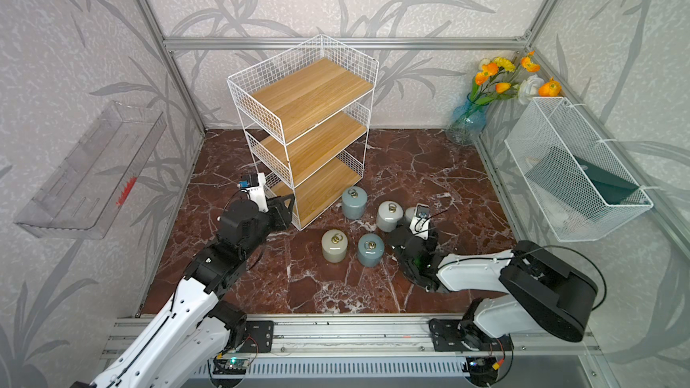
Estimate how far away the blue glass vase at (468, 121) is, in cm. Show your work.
Edges: (456, 144), (479, 98)
True size ≈ 19.9 cm
Size in the image = sqrt((479 - 456)^2 + (144 - 98)^2) = 51 px
Focal length ≈ 290 px
Depth = focal length * true size / size in the image = 290 * 19.9 / 51 = 113.2 cm
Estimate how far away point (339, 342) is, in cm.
74.9
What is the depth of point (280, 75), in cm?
77.8
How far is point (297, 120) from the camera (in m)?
0.675
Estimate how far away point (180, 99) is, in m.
1.107
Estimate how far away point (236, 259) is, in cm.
55.9
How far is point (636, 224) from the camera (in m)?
0.649
